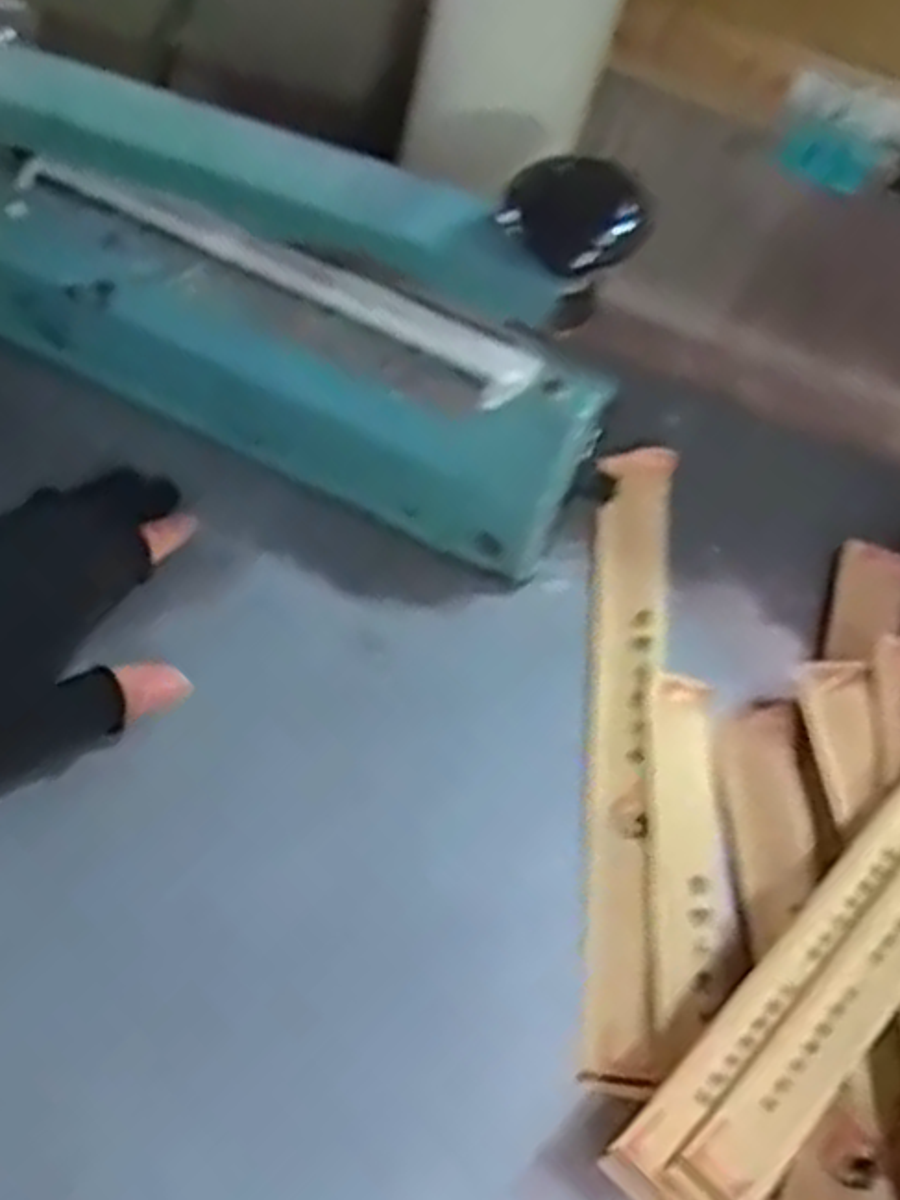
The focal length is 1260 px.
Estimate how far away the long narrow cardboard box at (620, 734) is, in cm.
49.8
